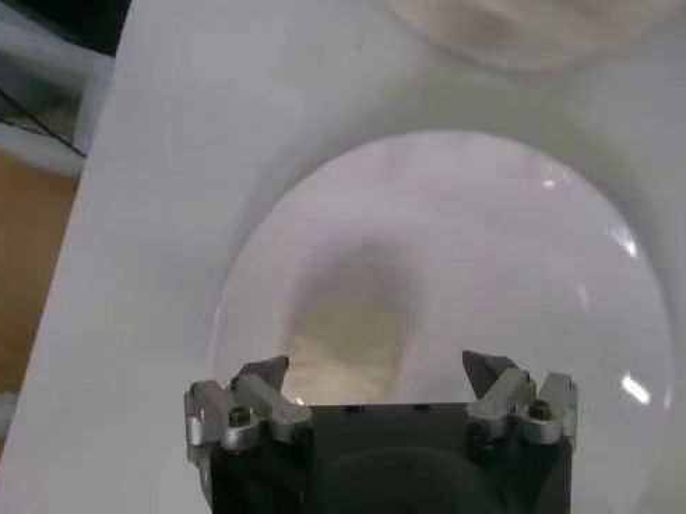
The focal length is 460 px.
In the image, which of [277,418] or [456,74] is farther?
[456,74]

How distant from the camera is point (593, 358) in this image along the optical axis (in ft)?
1.035

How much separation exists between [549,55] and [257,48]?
0.202 m

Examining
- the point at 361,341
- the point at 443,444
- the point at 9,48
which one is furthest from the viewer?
the point at 9,48

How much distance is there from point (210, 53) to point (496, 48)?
7.66 inches

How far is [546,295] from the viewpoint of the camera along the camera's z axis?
0.315 metres

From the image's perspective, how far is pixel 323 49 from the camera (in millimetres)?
315

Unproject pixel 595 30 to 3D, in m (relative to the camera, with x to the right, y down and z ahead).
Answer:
(0.178, -0.160, 0.317)

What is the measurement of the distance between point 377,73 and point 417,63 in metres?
0.028

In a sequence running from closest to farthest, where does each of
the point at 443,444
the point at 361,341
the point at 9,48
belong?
the point at 443,444
the point at 361,341
the point at 9,48

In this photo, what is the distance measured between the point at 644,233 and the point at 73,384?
40.7 centimetres

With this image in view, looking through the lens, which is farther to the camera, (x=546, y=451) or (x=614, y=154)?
(x=614, y=154)

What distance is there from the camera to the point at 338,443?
0.474 feet

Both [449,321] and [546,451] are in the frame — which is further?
[449,321]

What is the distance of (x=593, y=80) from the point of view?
321 millimetres

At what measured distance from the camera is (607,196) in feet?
1.051

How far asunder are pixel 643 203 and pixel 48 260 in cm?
103.7

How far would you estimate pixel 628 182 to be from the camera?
321 millimetres

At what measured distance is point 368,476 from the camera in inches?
4.97

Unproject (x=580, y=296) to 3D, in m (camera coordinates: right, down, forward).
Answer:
(0.166, 0.028, 0.315)

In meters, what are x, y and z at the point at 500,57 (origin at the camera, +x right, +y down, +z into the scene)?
(0.110, -0.138, 0.317)

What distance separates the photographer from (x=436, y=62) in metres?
0.317

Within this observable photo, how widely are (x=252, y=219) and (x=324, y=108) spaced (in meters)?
0.090
